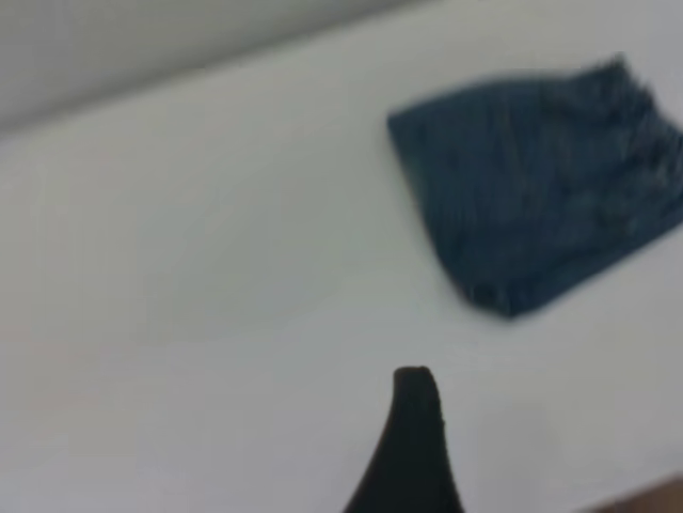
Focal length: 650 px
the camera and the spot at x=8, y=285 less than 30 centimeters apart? No.
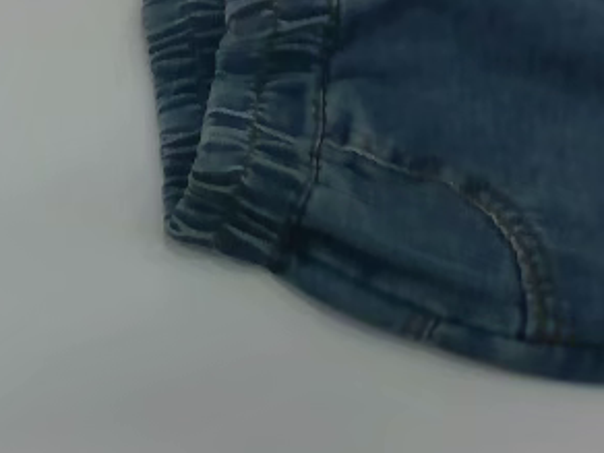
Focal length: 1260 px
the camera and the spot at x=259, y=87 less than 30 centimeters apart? No.
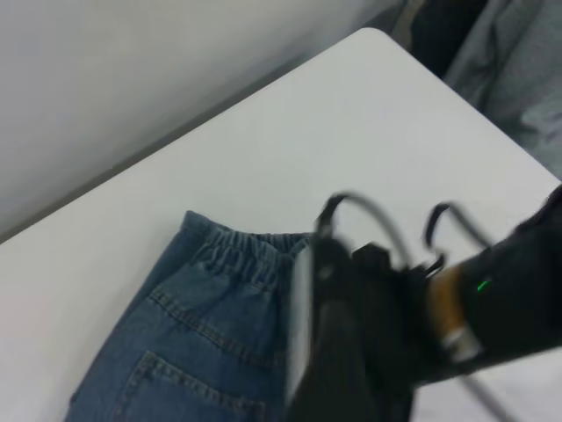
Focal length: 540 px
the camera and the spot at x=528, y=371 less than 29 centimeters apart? No.
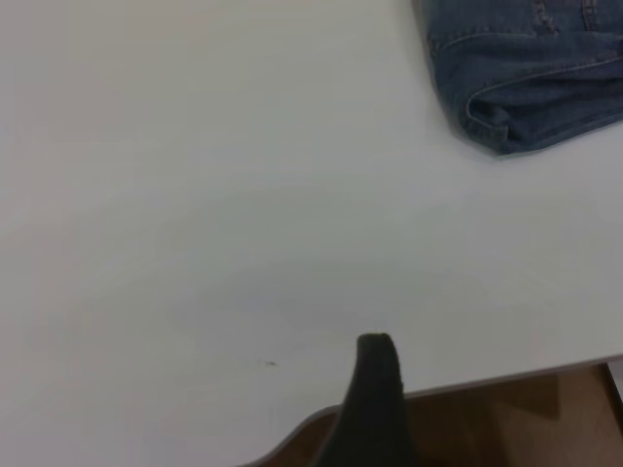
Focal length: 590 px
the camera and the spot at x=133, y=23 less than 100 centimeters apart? Yes.
